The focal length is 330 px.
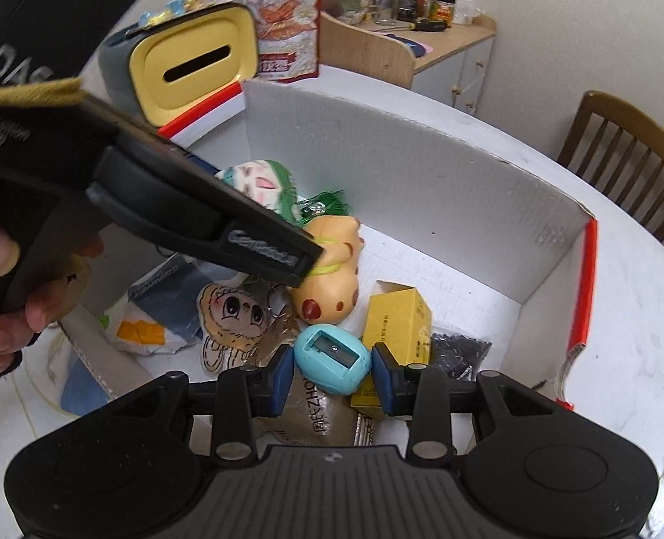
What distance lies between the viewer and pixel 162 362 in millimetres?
210

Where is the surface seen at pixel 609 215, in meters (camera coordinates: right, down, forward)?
(0.347, -0.069, 0.307)

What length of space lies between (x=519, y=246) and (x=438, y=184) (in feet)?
0.230

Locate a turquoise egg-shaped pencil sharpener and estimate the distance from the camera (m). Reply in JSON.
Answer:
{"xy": [333, 364], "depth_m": 0.131}

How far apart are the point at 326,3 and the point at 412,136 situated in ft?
1.724

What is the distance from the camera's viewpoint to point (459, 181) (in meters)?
0.201

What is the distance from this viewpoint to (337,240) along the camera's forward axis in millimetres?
213

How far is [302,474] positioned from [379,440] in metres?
0.153

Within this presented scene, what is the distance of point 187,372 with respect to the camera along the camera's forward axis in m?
0.207

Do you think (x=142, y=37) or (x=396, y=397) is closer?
(x=396, y=397)

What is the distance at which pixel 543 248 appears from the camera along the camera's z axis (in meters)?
0.191

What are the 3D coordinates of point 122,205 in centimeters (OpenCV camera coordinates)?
(-4.6, -1.4, 6.3)

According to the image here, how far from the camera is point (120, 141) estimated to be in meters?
0.059

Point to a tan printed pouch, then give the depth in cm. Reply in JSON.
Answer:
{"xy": [322, 417], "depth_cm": 16.3}

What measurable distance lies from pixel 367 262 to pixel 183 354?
0.508 feet

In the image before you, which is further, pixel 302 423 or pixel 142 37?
pixel 142 37

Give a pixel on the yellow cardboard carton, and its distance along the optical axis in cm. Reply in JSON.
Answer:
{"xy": [396, 323], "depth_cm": 17.6}

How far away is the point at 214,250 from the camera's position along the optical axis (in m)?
0.080

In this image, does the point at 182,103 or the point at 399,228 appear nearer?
the point at 399,228

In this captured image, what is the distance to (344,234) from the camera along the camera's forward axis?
0.216 meters
